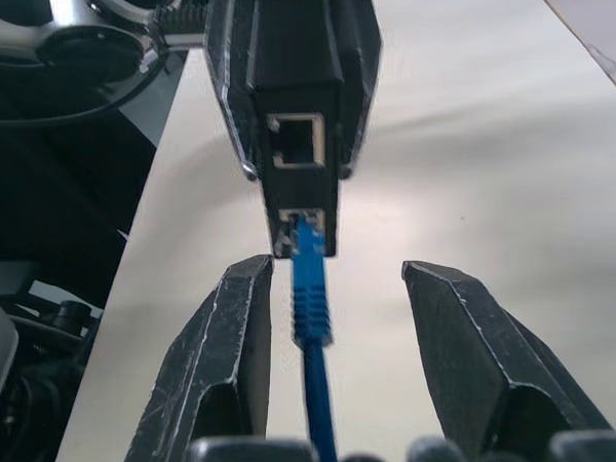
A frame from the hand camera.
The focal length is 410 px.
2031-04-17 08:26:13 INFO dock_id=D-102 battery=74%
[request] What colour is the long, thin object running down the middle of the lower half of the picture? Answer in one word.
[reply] Blue
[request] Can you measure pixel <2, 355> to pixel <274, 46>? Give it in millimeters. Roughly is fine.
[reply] about 313 mm
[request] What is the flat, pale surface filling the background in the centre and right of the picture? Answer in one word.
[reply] Table
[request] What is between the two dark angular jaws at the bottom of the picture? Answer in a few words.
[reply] A thin blue rod-like object
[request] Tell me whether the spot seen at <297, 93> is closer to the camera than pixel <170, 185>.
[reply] yes
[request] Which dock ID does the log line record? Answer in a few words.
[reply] D-102
